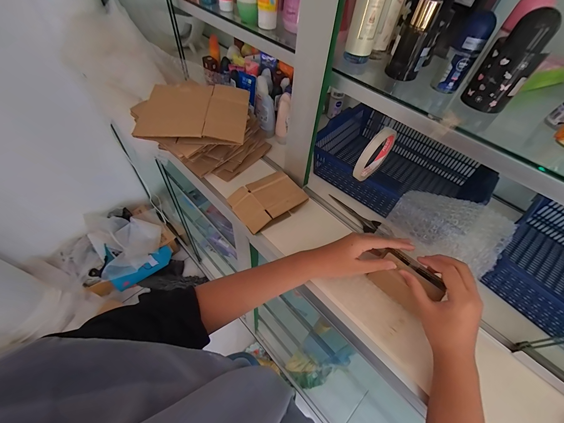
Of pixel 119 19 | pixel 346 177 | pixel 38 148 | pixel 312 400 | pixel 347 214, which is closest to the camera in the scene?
pixel 347 214

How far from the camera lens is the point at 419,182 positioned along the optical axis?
59.5cm

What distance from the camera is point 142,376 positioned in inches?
9.13

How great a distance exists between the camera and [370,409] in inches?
44.75

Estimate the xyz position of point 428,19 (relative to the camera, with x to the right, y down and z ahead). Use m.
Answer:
(0.188, -0.245, 0.313)

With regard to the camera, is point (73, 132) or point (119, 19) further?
point (73, 132)

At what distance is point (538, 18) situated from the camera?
0.258m

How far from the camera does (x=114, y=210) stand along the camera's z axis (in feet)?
4.375

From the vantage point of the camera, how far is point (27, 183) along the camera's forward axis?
0.976 meters

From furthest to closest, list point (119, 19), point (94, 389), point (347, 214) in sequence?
1. point (119, 19)
2. point (347, 214)
3. point (94, 389)

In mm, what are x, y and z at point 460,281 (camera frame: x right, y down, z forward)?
(233, 92, 321)

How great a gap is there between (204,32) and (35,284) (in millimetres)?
1526

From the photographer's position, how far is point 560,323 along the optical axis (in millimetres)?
323

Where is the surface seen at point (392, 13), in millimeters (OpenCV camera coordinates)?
(159, -284, 352)

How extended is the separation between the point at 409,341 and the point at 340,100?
1.993ft

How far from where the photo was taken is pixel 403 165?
0.628 m

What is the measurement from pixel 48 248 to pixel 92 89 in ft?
3.684

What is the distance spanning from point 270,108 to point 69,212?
127.2 centimetres

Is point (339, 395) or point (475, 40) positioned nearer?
point (475, 40)

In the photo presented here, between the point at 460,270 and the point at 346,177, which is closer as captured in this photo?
the point at 460,270

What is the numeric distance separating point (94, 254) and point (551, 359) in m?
1.733

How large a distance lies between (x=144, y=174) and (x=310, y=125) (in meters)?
1.201

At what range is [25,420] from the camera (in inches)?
6.42
